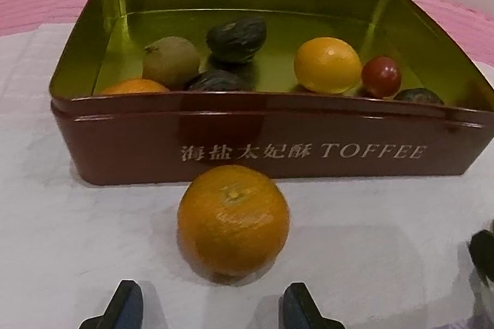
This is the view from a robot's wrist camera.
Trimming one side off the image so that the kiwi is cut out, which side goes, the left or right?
Left
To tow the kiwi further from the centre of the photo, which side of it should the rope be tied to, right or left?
Left
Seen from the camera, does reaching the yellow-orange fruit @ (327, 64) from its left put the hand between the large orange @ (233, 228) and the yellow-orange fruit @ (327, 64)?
Yes
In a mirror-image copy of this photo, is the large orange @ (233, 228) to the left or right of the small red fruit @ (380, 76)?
Right
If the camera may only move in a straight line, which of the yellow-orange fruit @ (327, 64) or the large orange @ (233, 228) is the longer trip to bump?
The yellow-orange fruit
